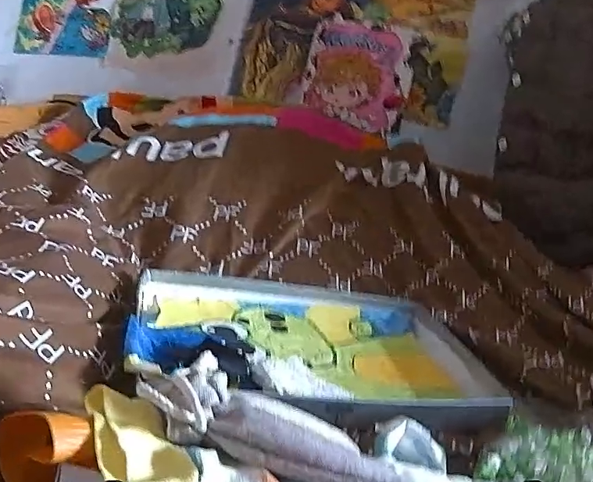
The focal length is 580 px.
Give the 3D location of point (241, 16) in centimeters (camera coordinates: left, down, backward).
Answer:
(12.8, -52.5, -128.8)

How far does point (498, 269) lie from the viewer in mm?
780

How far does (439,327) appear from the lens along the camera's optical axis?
679 millimetres

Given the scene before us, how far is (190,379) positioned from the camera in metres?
0.301

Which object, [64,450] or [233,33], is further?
[233,33]

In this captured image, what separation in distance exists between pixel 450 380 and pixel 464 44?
38.79 inches

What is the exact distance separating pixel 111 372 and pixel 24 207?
30.6cm

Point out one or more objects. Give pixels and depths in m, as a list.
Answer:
- grey pouch (286,433): 0.293 m
- brown patterned duvet (44,245): 0.578 m
- yellow cloth (145,464): 0.263 m
- grey tray (473,405): 0.488 m

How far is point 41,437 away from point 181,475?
0.083 meters

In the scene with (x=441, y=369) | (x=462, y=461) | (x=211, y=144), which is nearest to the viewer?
(x=462, y=461)

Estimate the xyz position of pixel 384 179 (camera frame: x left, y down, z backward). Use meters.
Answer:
(-0.138, -0.101, -0.928)

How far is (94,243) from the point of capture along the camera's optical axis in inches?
25.86

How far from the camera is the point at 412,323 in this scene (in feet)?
2.375

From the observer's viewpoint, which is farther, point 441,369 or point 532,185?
point 532,185

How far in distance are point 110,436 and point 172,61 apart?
116.8 centimetres

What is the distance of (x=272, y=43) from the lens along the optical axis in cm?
130.4

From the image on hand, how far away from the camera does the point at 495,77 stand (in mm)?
1346

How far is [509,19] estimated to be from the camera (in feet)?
3.992
